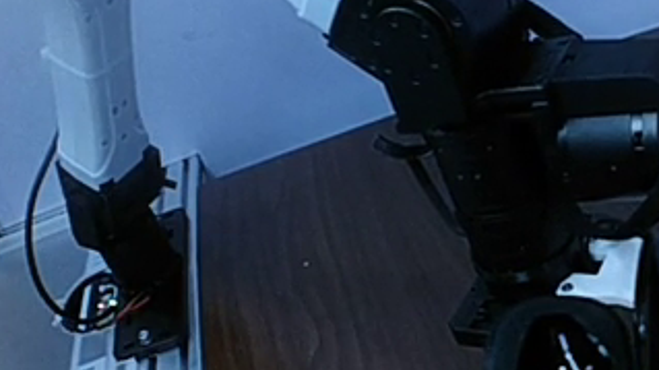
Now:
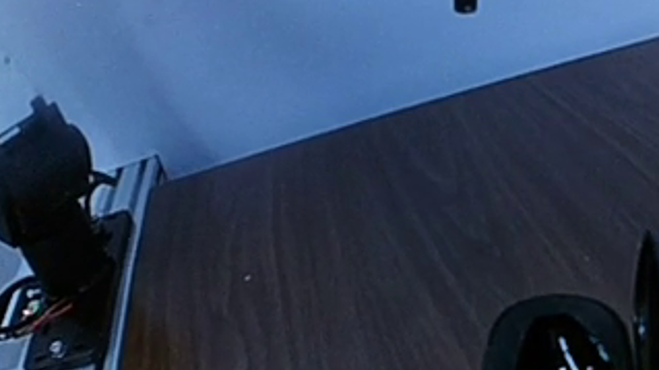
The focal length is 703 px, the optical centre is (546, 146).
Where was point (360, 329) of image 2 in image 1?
[412, 303]
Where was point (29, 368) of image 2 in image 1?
[119, 355]
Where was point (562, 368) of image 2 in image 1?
on the gripper
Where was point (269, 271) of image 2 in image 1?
[324, 258]
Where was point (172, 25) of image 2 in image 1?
[209, 38]
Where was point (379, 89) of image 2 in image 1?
hidden
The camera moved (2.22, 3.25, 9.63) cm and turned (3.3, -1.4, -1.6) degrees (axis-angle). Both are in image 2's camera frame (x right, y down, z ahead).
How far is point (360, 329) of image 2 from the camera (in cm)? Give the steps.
Match in image 1: (412, 303)
Lens distortion: too large to triangulate
Depth ≈ 41.3 cm
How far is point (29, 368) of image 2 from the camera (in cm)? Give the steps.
Match in image 1: (119, 355)
Lens distortion: too large to triangulate
Depth ≈ 38.2 cm
